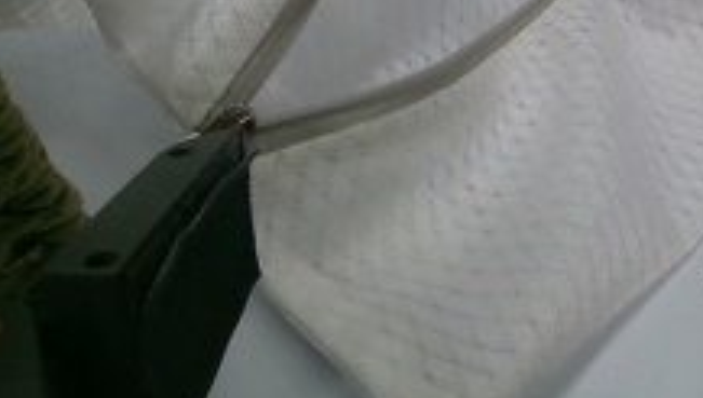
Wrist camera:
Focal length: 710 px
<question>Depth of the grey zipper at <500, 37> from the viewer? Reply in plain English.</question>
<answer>Looks like 0.20 m.</answer>
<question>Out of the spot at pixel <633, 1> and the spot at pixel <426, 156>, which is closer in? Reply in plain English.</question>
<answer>It's the spot at pixel <426, 156>.</answer>
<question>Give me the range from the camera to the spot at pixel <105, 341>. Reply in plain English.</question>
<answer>0.07 m, roughly.</answer>
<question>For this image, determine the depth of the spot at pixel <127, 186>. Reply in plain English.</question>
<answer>The camera is 0.08 m from the spot at pixel <127, 186>.</answer>
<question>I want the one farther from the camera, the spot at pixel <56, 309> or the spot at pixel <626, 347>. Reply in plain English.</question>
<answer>The spot at pixel <626, 347>, it's more distant.</answer>
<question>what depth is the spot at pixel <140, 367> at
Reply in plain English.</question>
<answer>Depth: 0.07 m.</answer>
